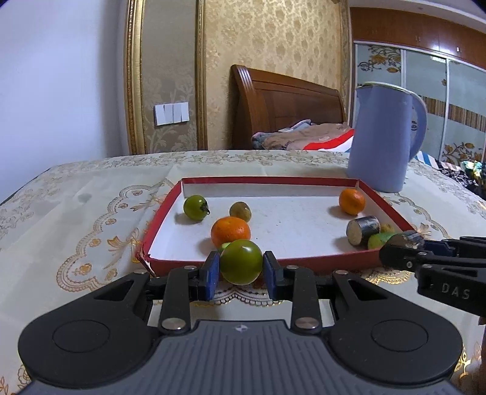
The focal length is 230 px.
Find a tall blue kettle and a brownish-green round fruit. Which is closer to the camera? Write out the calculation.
Tall blue kettle: pixel (385, 143), depth: about 39.1 cm
Brownish-green round fruit: pixel (242, 259), depth: about 14.7 cm
Depths: 14.7 < 39.1
Answer: brownish-green round fruit
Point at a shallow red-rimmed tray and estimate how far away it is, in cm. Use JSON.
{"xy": [297, 220], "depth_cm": 31.4}
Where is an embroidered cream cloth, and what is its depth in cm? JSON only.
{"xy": [71, 229], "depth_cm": 27.5}
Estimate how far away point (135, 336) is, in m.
0.050
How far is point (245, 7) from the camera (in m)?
1.031
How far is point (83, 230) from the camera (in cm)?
27.8
